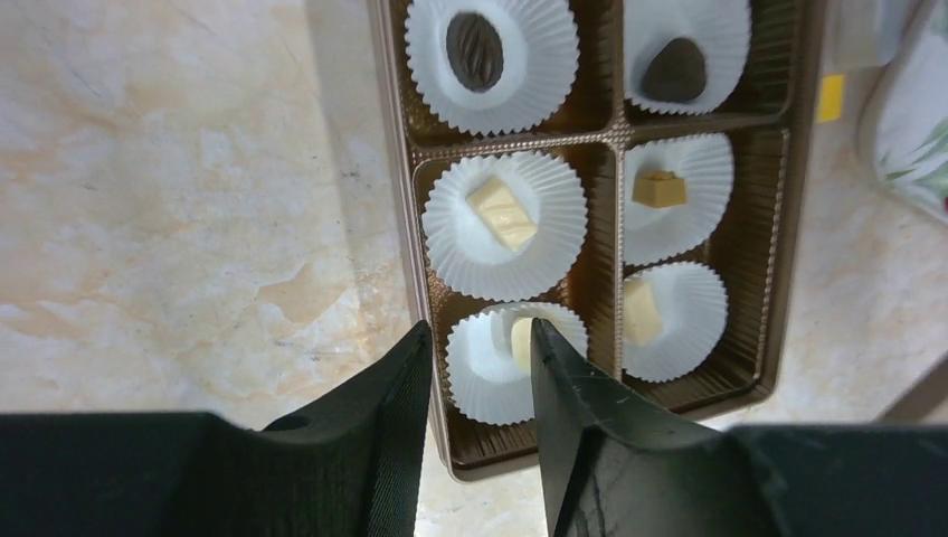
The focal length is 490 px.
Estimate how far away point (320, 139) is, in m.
0.229
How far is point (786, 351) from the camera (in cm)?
35.7
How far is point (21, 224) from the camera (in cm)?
20.6
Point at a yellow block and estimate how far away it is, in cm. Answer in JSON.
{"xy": [834, 81], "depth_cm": 27.0}
